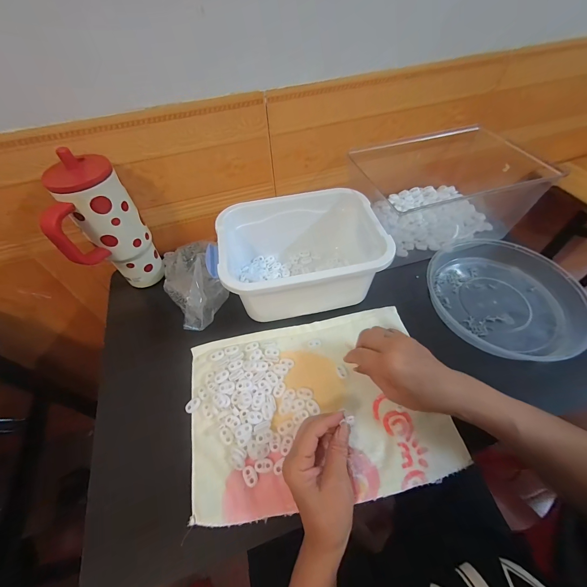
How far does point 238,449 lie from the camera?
13.49 inches

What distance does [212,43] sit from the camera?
456mm

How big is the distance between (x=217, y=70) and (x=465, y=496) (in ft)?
2.793

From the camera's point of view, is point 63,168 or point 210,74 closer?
point 63,168

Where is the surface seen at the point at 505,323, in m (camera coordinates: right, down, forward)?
(0.341, 0.048, 0.444)

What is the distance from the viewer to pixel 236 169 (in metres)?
0.501

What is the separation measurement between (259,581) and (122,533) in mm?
259

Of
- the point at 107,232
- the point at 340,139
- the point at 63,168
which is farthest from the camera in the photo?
the point at 340,139

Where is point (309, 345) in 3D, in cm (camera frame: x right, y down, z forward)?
(2.5, 8.0, 42.4)

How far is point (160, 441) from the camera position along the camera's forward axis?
0.484 metres

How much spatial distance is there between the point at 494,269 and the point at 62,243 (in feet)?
2.318

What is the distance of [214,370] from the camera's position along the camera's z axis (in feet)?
1.353

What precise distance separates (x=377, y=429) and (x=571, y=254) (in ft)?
4.996

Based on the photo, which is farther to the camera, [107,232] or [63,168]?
[107,232]

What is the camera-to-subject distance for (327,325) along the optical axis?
0.455 m

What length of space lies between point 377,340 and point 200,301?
25.4cm

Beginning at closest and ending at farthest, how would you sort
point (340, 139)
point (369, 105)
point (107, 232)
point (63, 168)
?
point (63, 168) → point (107, 232) → point (369, 105) → point (340, 139)

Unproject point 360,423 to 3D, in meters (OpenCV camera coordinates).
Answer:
(0.089, 0.171, 0.364)

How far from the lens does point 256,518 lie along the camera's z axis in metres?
0.309

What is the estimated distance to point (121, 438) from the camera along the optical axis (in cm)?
41.8

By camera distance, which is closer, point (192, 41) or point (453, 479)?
point (192, 41)

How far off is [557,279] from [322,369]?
0.432m

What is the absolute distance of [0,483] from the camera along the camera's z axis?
621 mm
